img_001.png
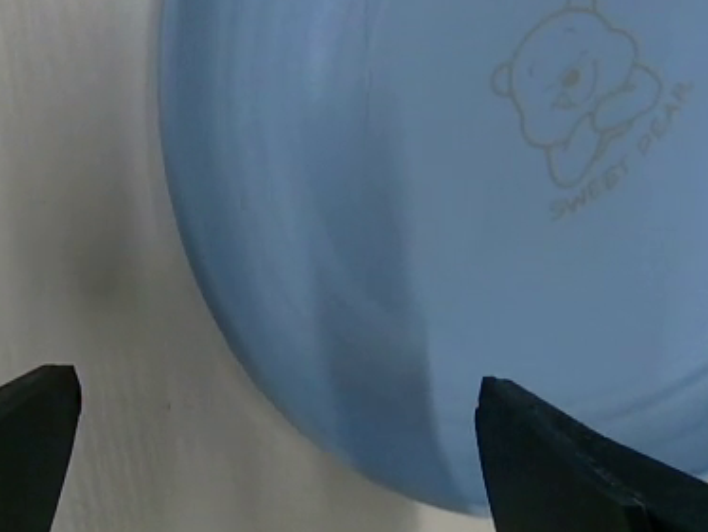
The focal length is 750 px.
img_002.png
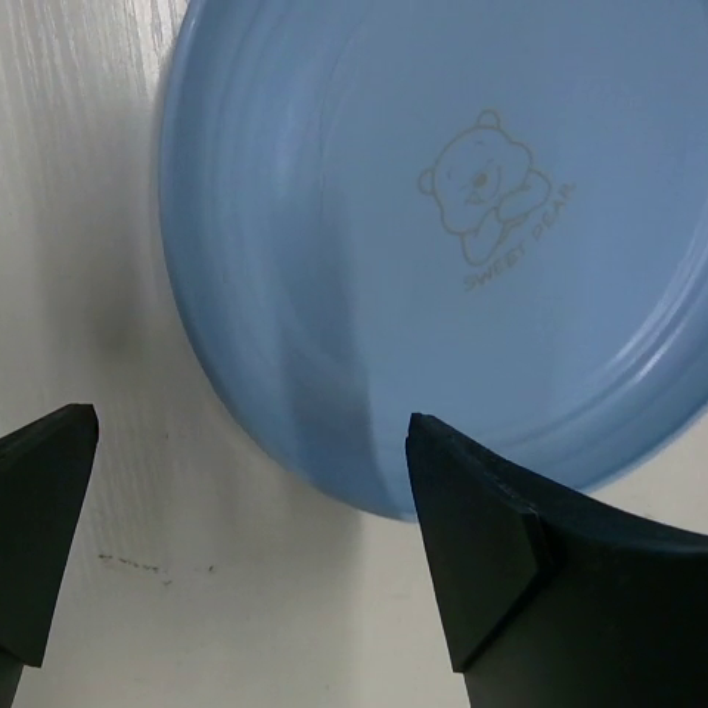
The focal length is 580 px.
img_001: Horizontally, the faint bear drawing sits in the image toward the right.
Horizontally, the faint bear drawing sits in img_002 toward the right.
